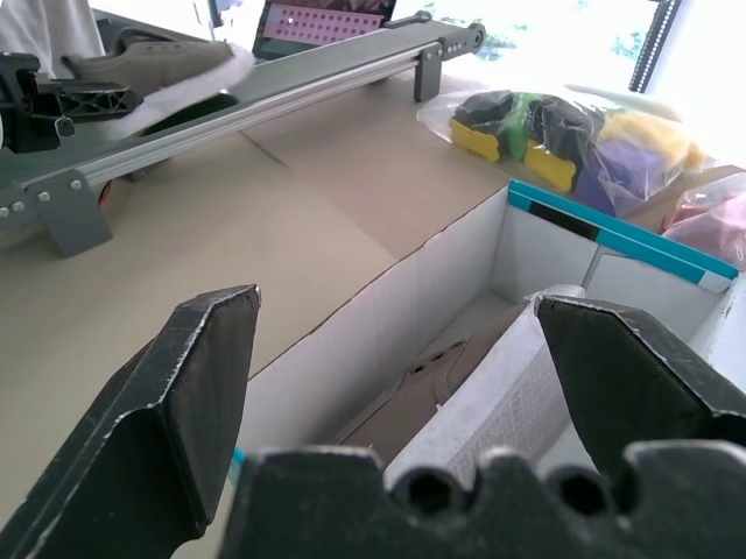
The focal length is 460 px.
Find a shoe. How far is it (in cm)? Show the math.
Location: (171, 75)
Edges: (144, 31), (183, 109)
Size in the image = √((183 − 144)² + (109 − 31)²) = 87 px
Physical size ≈ 8.2 cm
Depth = focal length × physical size / size in the image = 460 × 8.2 / 87 = 43.4 cm
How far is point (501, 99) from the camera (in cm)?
47.9
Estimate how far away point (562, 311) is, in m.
0.09
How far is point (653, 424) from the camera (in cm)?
6.7
